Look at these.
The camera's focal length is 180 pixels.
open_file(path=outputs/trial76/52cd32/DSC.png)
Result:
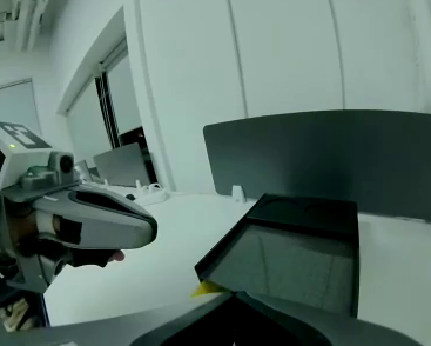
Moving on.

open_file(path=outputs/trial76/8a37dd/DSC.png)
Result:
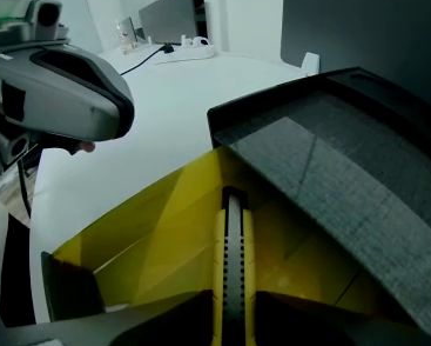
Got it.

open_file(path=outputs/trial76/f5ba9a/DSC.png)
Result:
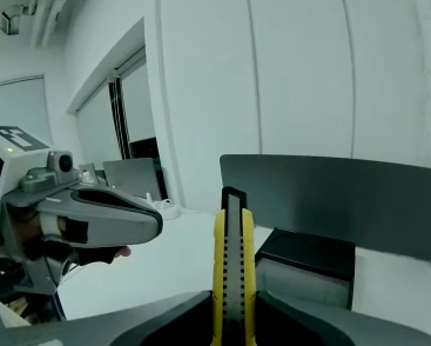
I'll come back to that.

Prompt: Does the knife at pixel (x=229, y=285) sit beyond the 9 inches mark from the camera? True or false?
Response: false

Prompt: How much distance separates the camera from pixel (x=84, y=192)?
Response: 6.4 inches from the camera.

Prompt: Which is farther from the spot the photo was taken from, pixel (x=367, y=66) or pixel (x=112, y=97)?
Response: Looks like pixel (x=112, y=97).

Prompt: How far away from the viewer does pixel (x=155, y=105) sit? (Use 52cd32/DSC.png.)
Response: The depth is 32.5 inches.

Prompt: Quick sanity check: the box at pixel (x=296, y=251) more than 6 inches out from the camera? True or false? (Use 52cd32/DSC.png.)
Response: true

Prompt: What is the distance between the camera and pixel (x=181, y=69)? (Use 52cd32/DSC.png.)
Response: Maybe 26.9 inches.

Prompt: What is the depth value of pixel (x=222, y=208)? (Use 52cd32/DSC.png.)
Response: Somewhere near 21.4 inches.

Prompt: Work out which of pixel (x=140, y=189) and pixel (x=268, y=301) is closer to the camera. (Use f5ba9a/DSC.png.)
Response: Pixel (x=268, y=301) is closer to the camera.

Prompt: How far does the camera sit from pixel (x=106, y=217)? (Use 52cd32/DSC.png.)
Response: 5.1 inches, roughly.

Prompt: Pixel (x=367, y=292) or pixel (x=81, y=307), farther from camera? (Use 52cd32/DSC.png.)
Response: pixel (x=81, y=307)

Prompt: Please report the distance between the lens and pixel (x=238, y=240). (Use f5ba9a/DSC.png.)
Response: Approximately 4.5 inches.

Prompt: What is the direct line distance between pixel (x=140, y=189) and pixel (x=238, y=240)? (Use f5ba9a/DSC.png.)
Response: Approximately 40.8 inches.

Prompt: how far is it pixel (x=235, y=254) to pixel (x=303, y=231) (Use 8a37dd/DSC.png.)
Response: Looks like 2.6 inches.

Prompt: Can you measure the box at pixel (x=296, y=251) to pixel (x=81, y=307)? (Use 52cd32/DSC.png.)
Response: Best guess: 16.3 inches.

